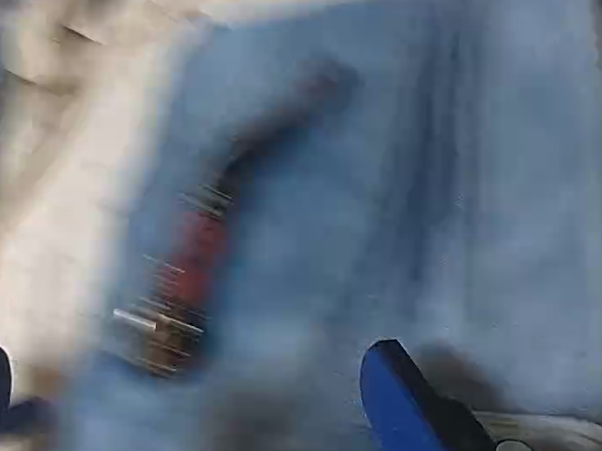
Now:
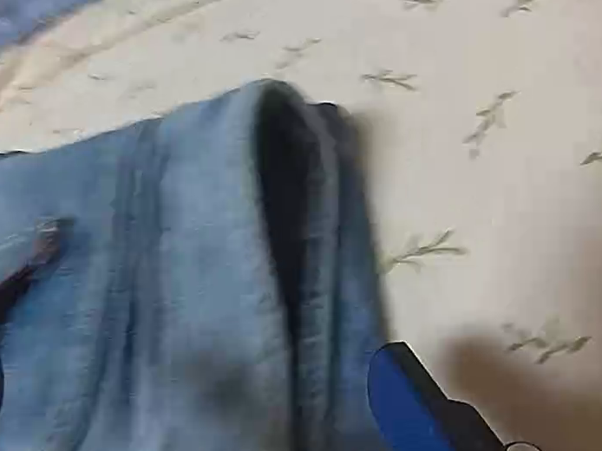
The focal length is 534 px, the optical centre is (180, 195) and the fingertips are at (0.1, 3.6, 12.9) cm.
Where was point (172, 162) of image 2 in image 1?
[496, 9]
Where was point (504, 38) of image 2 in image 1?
out of view
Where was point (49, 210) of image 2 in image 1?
[324, 63]
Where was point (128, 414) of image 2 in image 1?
[422, 286]
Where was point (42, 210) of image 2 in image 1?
[314, 64]
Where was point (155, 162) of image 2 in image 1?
[470, 12]
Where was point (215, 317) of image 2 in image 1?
[549, 172]
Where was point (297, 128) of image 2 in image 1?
out of view
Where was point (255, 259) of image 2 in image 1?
out of view
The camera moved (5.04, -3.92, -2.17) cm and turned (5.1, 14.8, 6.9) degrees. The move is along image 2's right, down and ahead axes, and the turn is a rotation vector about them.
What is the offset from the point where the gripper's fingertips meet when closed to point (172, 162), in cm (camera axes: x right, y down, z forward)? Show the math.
Same point in image 1: (496, 9)
Lens distortion: too large to triangulate
Depth by eye ~ 17.4 cm
Right of the camera = (x - centre x) * depth / focal length = (172 - 180) * 17.4 / 534 = -0.3 cm
Down from the camera = (y - centre y) * depth / focal length = (162 - 195) * 17.4 / 534 = -1.1 cm
From the fingertips = (right, down, depth) - fingertips = (-0.3, -1.1, 17.4) - (0.1, 3.6, 12.9) = (-0.4, -4.7, 4.5) cm
Between the fingers? no
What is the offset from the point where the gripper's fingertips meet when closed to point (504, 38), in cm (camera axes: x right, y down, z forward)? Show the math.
Same point in image 1: out of view, so can't triangulate
Depth by eye ~ 16.9 cm
Right of the camera ~ 12.3 cm
Down from the camera ~ -6.0 cm
From the fingertips = (right, down, depth) - fingertips = (12.3, -6.0, 16.9) - (0.1, 3.6, 12.9) = (12.2, -9.6, 4.0) cm
Between the fingers? no
